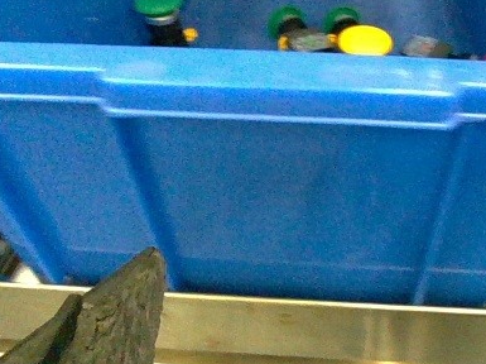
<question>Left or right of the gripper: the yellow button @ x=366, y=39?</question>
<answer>Should be right.</answer>
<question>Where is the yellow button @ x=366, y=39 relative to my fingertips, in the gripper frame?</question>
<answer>Move the gripper 1.3 in right, 2.5 in down and 14.2 in forward.</answer>
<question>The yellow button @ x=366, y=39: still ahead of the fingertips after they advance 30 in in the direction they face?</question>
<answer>no</answer>
